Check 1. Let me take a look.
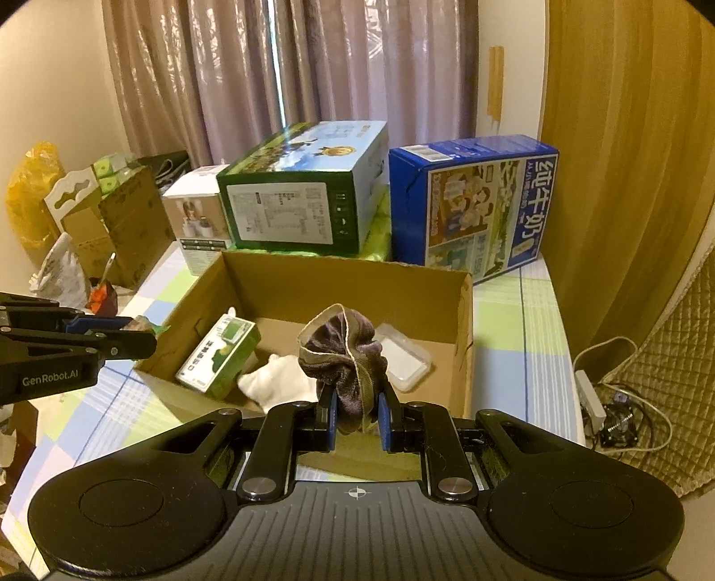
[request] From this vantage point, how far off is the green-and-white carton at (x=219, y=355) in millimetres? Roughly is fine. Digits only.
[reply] 381
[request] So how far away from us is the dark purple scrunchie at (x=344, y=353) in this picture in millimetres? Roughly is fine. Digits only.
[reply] 133
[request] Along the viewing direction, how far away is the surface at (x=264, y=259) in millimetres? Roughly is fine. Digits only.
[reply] 429
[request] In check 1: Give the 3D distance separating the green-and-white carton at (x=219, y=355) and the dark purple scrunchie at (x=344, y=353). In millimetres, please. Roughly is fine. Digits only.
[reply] 300
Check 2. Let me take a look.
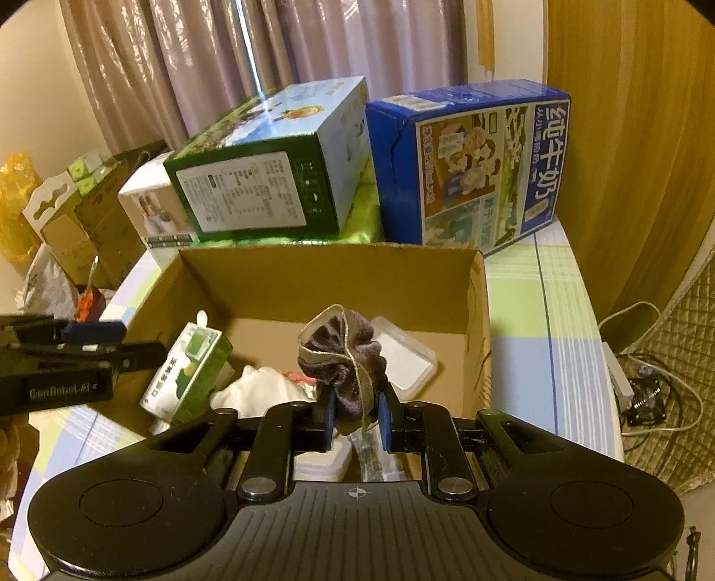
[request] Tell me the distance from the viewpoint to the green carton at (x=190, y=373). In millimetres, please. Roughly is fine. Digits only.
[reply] 310
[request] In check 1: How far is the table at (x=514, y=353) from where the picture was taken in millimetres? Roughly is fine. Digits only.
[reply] 438
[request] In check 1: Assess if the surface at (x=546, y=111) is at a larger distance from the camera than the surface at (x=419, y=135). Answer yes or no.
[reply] No.
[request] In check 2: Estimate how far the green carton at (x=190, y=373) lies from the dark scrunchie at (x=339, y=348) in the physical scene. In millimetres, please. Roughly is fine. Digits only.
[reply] 246
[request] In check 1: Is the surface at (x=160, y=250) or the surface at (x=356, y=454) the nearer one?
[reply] surface at (x=356, y=454)
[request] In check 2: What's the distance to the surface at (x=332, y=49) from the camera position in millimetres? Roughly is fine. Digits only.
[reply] 976
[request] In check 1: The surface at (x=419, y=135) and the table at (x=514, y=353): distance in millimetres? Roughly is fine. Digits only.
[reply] 1174
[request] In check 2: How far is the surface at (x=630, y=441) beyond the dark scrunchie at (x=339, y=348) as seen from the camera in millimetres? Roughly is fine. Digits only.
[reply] 364
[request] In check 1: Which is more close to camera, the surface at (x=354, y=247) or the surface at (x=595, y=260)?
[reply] surface at (x=354, y=247)
